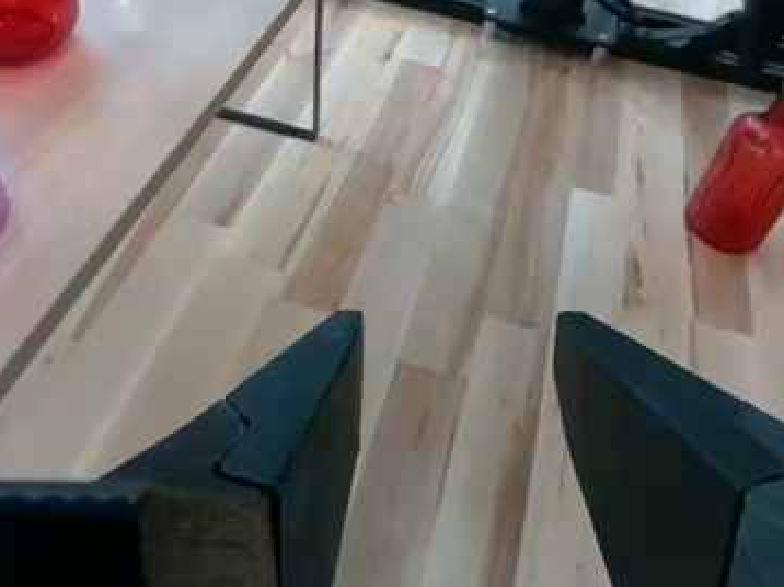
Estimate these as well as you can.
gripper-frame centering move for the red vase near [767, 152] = 226 millimetres right, 60 millimetres down
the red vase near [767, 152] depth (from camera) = 462 millimetres
